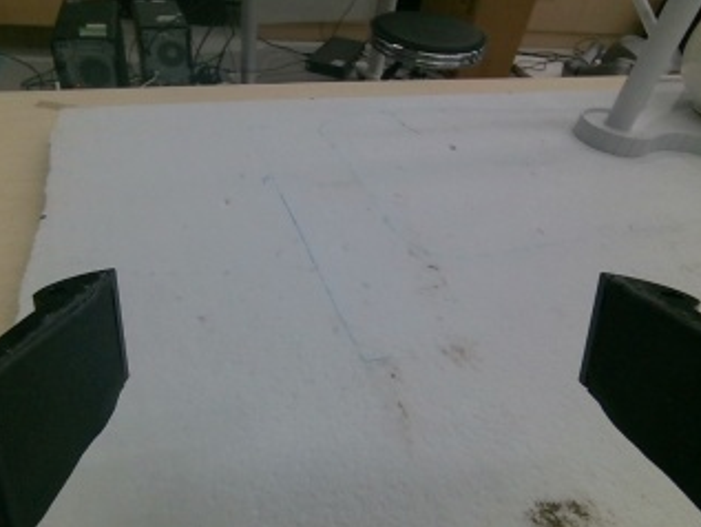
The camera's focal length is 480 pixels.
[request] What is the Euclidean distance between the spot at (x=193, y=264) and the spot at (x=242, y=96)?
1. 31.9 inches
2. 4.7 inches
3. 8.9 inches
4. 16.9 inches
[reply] 3.
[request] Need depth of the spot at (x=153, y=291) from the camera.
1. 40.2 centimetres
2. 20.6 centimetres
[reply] 2.
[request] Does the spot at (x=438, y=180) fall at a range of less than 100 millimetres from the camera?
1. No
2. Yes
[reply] 1.
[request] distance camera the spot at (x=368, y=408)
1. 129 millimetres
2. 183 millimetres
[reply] 2.
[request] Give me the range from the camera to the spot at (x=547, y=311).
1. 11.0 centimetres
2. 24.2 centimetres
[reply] 2.
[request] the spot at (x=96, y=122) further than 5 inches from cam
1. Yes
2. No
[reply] 1.
